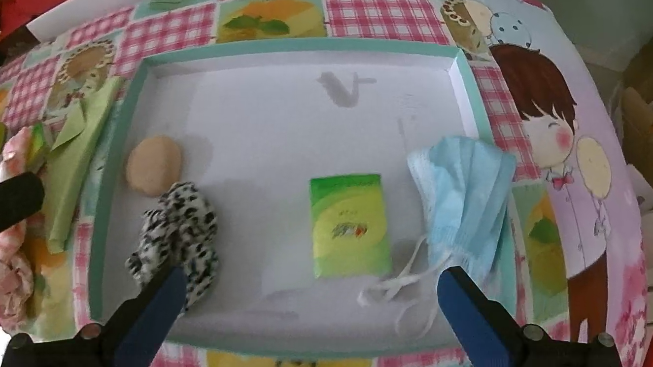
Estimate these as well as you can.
What's the actual width across the green tissue pack @ <348, 210>?
=> 45 mm
Along the viewing direction, how far away is the blue face mask @ <463, 176>?
=> 172 mm
distance from camera to the spotted black-and-white cloth @ <179, 232>?
=> 170 mm
